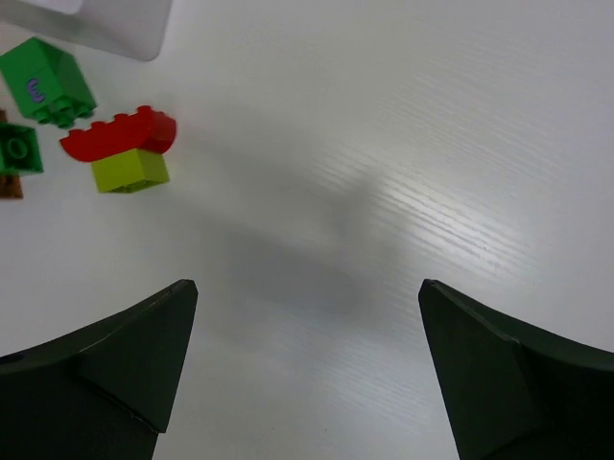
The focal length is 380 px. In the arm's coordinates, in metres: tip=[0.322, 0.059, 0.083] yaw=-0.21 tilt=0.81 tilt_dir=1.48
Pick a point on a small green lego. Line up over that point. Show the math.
Small green lego: pixel (20, 155)
Going straight down, the gripper lands at: (326, 260)
Gap right in the image ≈ -0.207 m
Gap up in the image ≈ 0.071 m
Image right, in the arm's axes = (cos(yaw), sin(yaw)) = (cos(-0.21), sin(-0.21)) = (0.978, -0.208)
Image up, in the arm's axes = (-sin(yaw), cos(yaw)) = (0.208, 0.978)
Move = gap right × image right + gap up × image up = -0.207 × (0.978, -0.208) + 0.071 × (0.208, 0.978) = (-0.188, 0.112) m
Target = tip + move = (0.322, 0.059) + (-0.188, 0.112) = (0.134, 0.171) m
Distance to move = √((-0.188)² + 0.112²) = 0.219 m
Already lined up (within 0.02 m)? 0.219 ≥ 0.02, so no
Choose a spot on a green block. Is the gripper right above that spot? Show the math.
Green block: pixel (135, 170)
Going straight down, the gripper lands at: (326, 260)
Gap right in the image ≈ -0.111 m
Gap up in the image ≈ 0.057 m
Image right, in the arm's axes = (cos(yaw), sin(yaw)) = (cos(-0.21), sin(-0.21)) = (0.978, -0.208)
Image up, in the arm's axes = (-sin(yaw), cos(yaw)) = (0.208, 0.978)
Move = gap right × image right + gap up × image up = -0.111 × (0.978, -0.208) + 0.057 × (0.208, 0.978) = (-0.097, 0.079) m
Target = tip + move = (0.322, 0.059) + (-0.097, 0.079) = (0.225, 0.138) m
Distance to move = √((-0.097)² + 0.079²) = 0.125 m
Lined up (within 0.02 m)? 0.125 ≥ 0.02, so no
